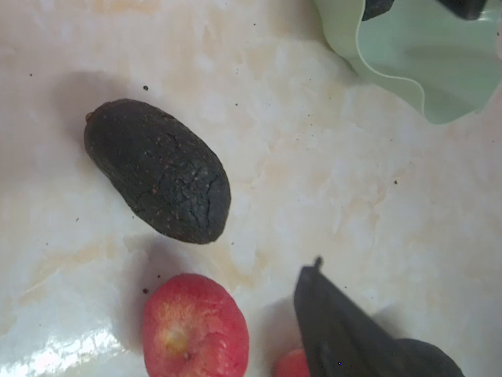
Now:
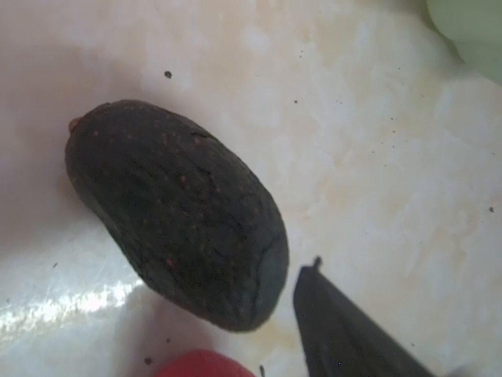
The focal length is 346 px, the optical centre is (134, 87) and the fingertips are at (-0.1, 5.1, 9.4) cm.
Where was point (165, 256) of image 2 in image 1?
[151, 188]
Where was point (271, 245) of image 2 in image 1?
[215, 179]
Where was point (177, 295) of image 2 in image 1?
[160, 215]
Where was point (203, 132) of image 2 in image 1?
[170, 116]
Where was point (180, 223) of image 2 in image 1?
[159, 165]
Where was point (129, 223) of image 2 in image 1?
[128, 170]
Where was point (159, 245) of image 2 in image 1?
[147, 181]
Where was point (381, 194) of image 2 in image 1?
[307, 170]
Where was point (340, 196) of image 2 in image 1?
[276, 172]
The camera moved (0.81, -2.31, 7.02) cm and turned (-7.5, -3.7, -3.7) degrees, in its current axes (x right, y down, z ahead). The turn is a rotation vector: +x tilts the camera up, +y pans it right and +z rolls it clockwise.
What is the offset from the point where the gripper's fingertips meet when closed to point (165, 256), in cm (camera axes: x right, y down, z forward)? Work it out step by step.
Match in image 1: (151, 188)
Lens distortion: small
With the camera's turn undone = (151, 188) rotated by (7.5, 3.7, 3.7) degrees = (168, 142)
Parallax in y = 142 - 256 = -114 px
Pixels from centre = 142 - 87 = 55 px
Depth = (focal length * move down - pixels from centre * move ahead) / parallax = (346 * (-2.31) - 55 * 7.02) / (-114) = (-799.26 - 386.1) / (-114) = -1185.36 / (-114) = 10.4 cm
Right of the camera ~ 0.9 cm
Down from the camera ~ 4.7 cm
Offset = (right, down, depth) - fingertips = (0.9, 4.7, 10.4) - (-0.1, 5.1, 9.4) = (1.0, -0.4, 1.0) cm
Would closing now pinch that exact spot? maybe
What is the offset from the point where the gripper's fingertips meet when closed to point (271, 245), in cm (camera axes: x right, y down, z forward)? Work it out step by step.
Match in image 1: (215, 179)
Lens distortion: small
With the camera's turn undone = (215, 179) rotated by (7.5, 3.7, 3.7) degrees = (232, 139)
Parallax in y = 139 - 245 = -106 px
Pixels from centre = 139 - 87 = 52 px
Depth = (focal length * move down - pixels from centre * move ahead) / parallax = (346 * (-2.31) - 52 * 7.02) / (-106) = (-799.26 - 365.04) / (-106) = -1164.3 / (-106) = 11.0 cm
Right of the camera ~ 4.3 cm
Down from the camera ~ 4.6 cm
Offset = (right, down, depth) - fingertips = (4.3, 4.6, 11.0) - (-0.1, 5.1, 9.4) = (4.4, -0.5, 1.6) cm
Would closing now pinch that exact spot? maybe
